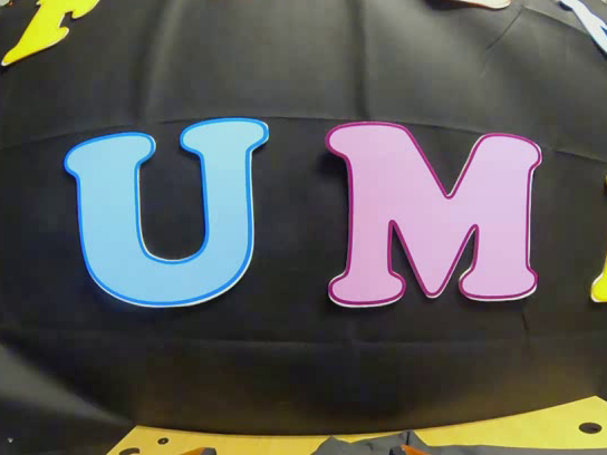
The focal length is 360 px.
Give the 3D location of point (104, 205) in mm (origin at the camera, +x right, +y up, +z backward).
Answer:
(-312, 53, -504)

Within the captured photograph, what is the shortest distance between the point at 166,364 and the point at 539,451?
675 millimetres

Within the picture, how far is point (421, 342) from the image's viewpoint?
516mm

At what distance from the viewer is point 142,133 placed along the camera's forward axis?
1.671 ft

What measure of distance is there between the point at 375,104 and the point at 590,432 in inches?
30.36

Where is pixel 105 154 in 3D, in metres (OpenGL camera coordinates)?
(-0.314, 0.149, -0.506)

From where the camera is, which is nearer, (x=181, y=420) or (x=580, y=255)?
(x=580, y=255)

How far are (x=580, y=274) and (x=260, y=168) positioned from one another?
0.565m

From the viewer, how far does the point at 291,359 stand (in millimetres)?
530

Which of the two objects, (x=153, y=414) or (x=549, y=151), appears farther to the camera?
(x=153, y=414)

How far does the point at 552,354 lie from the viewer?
1.643 feet

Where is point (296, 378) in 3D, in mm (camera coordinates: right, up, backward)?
(-12, -279, -536)

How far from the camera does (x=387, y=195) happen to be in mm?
492

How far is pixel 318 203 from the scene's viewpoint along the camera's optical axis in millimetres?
505

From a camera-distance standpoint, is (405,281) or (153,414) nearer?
(405,281)

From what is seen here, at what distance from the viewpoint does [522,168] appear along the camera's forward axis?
47.9cm

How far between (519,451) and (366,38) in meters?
0.803

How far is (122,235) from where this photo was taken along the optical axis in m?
0.505

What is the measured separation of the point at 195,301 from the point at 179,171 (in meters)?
0.225

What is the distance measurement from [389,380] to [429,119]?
47.9 centimetres

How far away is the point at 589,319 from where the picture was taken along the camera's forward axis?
49.0cm
